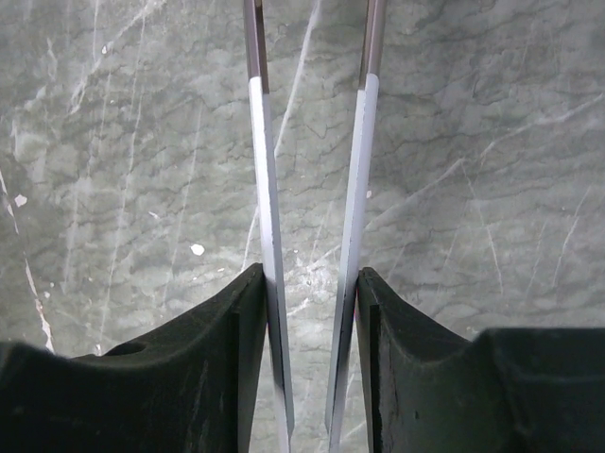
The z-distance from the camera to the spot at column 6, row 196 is 250 millimetres.
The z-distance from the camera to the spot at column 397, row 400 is 66 millimetres.
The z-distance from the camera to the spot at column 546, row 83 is 164 millimetres.
